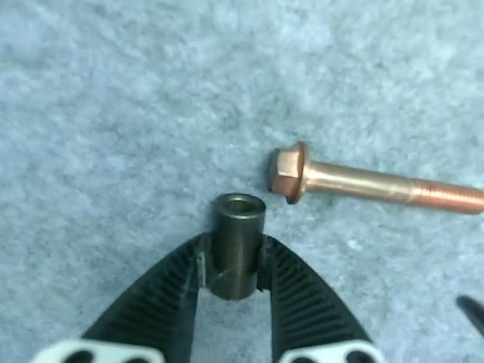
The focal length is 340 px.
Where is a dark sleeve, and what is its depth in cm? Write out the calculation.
Pixel: (238, 235)
Edge pixels: (227, 299), (241, 194)
Size in the image = √((241 − 227)² + (299 − 194)²) = 106 px
Actual size ≈ 3.6 cm
Distance = focal length × actual size / size in the image = 340 × 3.6 / 106 = 11.5 cm
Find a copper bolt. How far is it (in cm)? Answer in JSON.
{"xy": [363, 184], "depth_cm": 11.0}
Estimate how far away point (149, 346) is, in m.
0.08
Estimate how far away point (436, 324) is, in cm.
14.6
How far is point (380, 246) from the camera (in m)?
0.13
